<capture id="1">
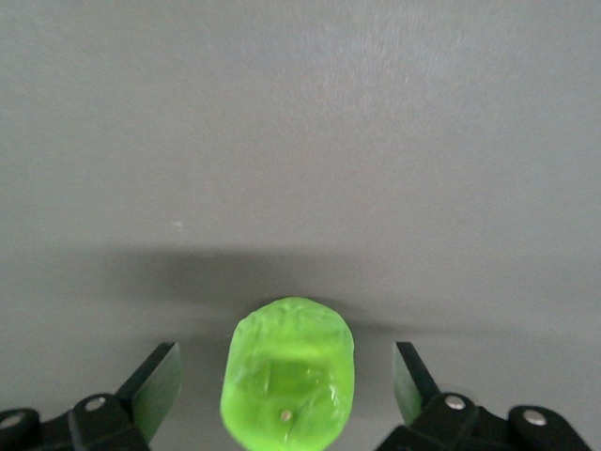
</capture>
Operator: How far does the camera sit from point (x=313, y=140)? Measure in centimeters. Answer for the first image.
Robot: 19.7 centimetres
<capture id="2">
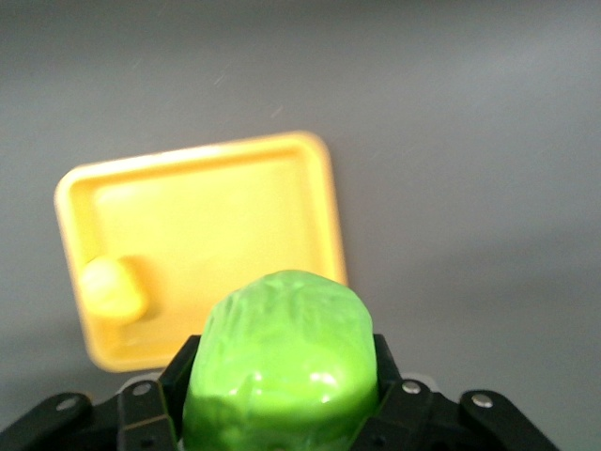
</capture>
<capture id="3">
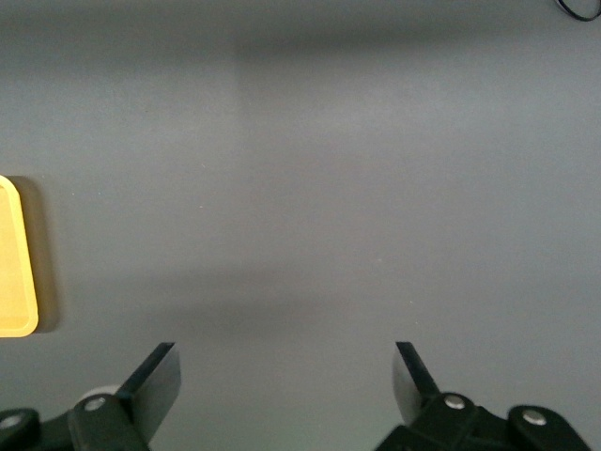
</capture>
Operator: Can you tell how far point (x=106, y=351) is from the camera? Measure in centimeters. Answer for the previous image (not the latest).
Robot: 47.2 centimetres
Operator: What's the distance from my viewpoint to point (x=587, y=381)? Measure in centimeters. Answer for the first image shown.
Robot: 22.1 centimetres
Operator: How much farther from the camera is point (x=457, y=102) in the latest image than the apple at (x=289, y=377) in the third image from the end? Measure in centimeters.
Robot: 37.8 centimetres
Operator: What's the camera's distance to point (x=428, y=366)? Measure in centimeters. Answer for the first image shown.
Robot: 21.9 centimetres
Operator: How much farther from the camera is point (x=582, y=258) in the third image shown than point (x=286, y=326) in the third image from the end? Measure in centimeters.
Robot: 39.3 centimetres
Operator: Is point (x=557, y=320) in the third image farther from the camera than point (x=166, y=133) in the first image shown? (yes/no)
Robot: Yes
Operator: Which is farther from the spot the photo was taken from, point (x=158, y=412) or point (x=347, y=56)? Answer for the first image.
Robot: Point (x=347, y=56)
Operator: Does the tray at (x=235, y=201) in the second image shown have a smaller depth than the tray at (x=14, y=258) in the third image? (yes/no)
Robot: Yes
